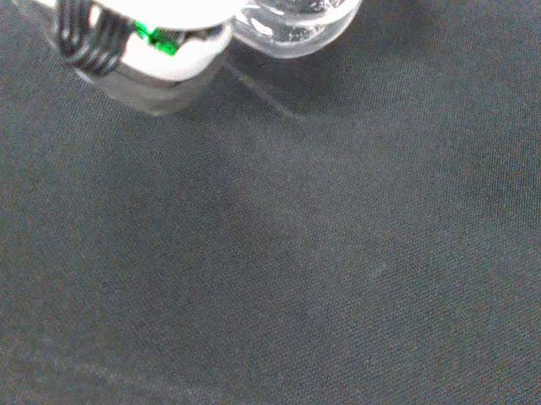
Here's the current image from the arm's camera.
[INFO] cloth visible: Yes.
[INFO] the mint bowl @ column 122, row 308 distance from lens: Can't see any mint bowl.
